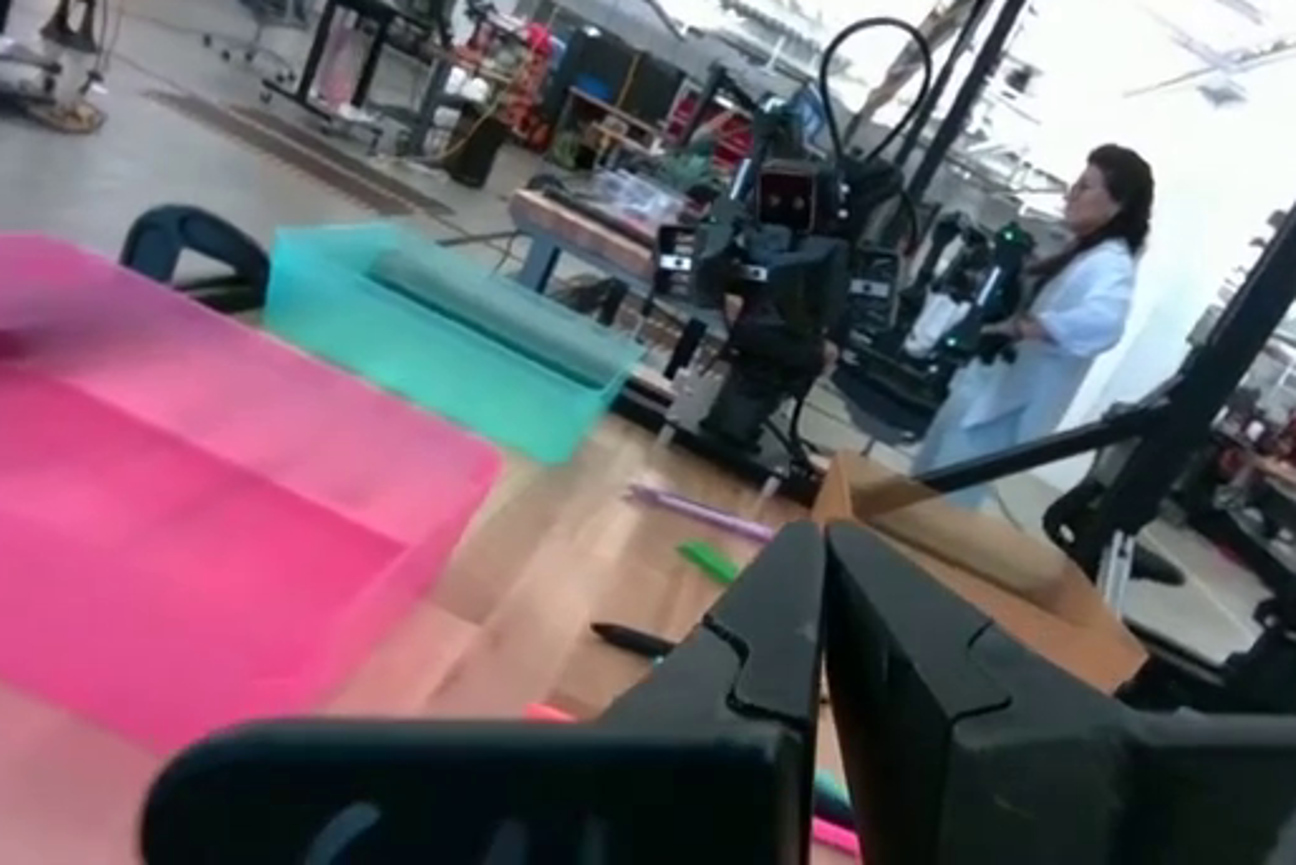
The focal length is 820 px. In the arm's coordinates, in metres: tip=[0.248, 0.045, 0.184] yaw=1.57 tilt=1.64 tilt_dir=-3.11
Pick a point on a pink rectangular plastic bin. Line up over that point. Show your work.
Pink rectangular plastic bin: pixel (213, 503)
Going straight down, the gripper lands: below the image
Error right in the image ≈ -0.202 m
Error up in the image ≈ 0.260 m
Image right, in the arm's axes = (cos(yaw), sin(yaw)) = (cos(1.57), sin(1.57)) = (0.001, 1.000)
Image up, in the arm's axes = (-sin(yaw), cos(yaw)) = (-1.000, 0.001)
Move = error right * image right + error up * image up = -0.202 * (0.001, 1.000) + 0.260 * (-1.000, 0.001) = (-0.260, -0.202) m
Goal = tip + move = (0.248, 0.045) + (-0.260, -0.202) = (-0.012, -0.157) m
Length of the move = sqrt((-0.260)^2 + (-0.202)^2) = 0.329 m
Already lined up (within 0.02 m)? 0.329 >= 0.02, so no
